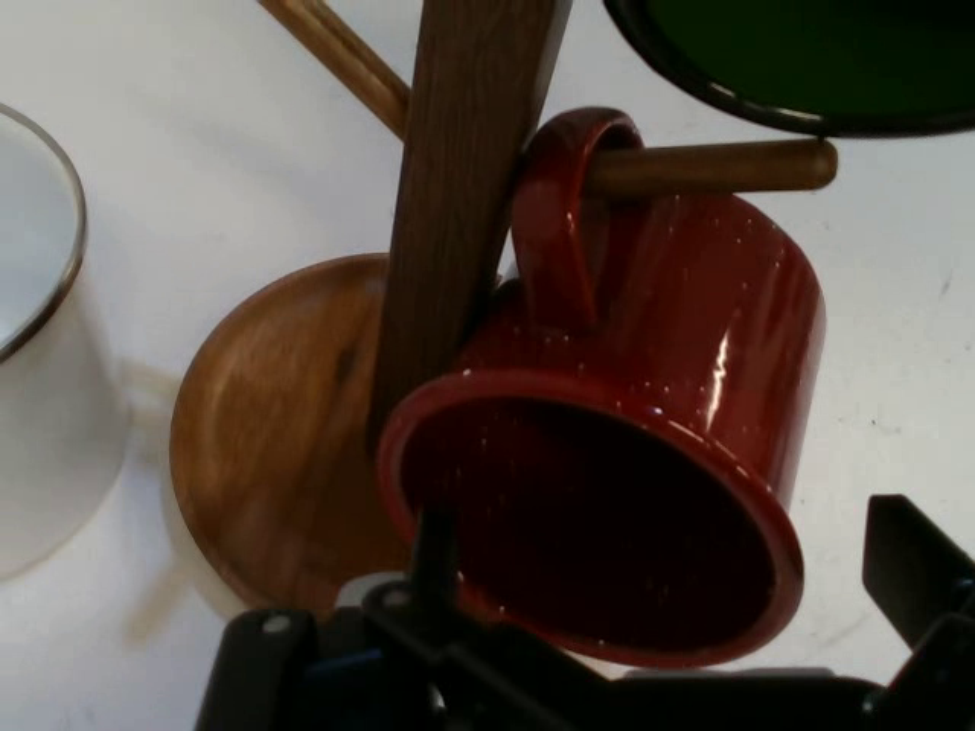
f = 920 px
| longest side of the low peg | 4.8 centimeters |
| distance camera to the low peg | 17.4 centimeters |
